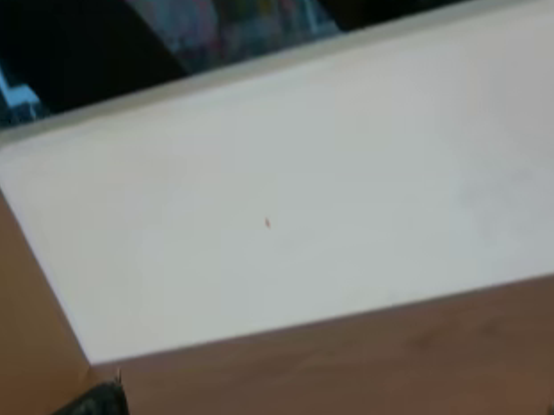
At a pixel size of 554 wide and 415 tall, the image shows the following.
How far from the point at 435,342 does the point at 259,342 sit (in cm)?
26.3

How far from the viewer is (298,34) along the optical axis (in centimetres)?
73.5

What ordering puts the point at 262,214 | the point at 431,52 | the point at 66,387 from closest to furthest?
the point at 431,52, the point at 262,214, the point at 66,387

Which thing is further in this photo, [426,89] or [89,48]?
[89,48]

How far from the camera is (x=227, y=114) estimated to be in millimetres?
755

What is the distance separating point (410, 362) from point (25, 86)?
621 millimetres

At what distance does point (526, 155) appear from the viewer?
0.707 m

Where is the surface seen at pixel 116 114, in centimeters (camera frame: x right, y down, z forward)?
(-20.6, -12.1, 78.0)

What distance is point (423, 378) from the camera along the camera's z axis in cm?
65.4

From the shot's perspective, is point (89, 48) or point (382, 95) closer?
point (382, 95)

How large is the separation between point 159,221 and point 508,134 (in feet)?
1.581

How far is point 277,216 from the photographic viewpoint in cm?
79.4

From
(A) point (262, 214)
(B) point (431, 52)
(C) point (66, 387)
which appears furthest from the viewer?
(C) point (66, 387)

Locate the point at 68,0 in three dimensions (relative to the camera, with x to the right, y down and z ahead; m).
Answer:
(-0.262, -0.263, 0.765)

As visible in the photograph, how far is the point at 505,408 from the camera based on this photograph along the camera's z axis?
1.865 ft

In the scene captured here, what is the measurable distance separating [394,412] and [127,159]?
0.471 m

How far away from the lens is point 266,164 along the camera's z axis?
77.0 centimetres

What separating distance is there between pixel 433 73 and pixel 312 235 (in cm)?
26.8

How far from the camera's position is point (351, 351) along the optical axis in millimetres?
747

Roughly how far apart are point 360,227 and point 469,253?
153 millimetres

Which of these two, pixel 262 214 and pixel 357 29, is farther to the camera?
pixel 262 214

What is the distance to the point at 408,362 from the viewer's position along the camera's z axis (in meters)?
0.689

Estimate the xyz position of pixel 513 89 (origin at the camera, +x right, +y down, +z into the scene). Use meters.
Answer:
(0.291, -0.144, 0.682)
